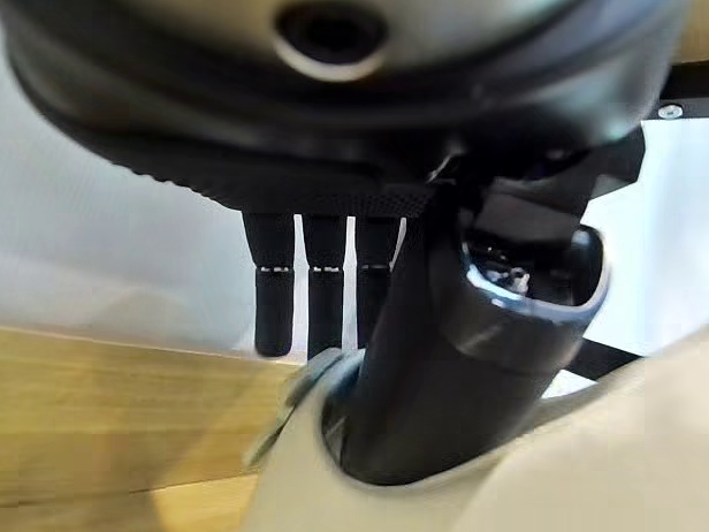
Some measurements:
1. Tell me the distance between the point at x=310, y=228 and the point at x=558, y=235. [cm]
Around 10 cm.
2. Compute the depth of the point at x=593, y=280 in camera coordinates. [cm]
Around 6 cm.
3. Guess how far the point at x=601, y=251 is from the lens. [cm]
Around 6 cm.
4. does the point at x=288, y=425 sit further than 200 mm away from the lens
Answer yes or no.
No.
